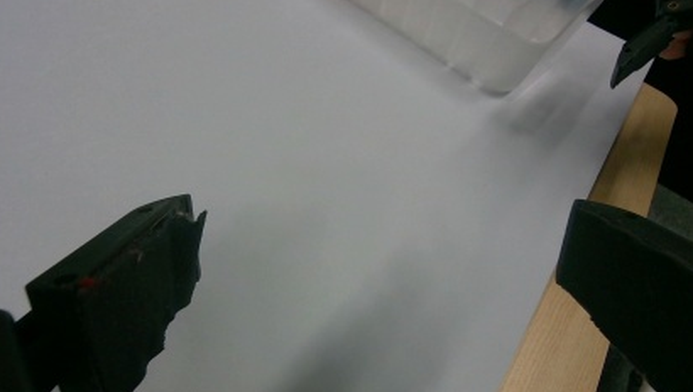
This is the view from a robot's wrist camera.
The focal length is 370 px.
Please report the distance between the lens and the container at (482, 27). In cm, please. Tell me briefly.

From the viewpoint of this photo, the container at (482, 27) is 27.5 centimetres away.

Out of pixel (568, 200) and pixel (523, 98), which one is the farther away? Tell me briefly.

Of pixel (568, 200) and pixel (523, 98), the more distant from the viewpoint is pixel (523, 98).

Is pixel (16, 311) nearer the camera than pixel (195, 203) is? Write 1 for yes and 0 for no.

1

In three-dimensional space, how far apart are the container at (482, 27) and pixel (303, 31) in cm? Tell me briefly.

The vector from the container at (482, 27) to pixel (303, 31) has a length of 14.0 centimetres.

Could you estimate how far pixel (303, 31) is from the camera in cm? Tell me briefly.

In this image, the depth of pixel (303, 31) is roughly 30.0 centimetres.

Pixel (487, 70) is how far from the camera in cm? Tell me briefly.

The estimated depth of pixel (487, 70) from the camera is 29.1 centimetres.

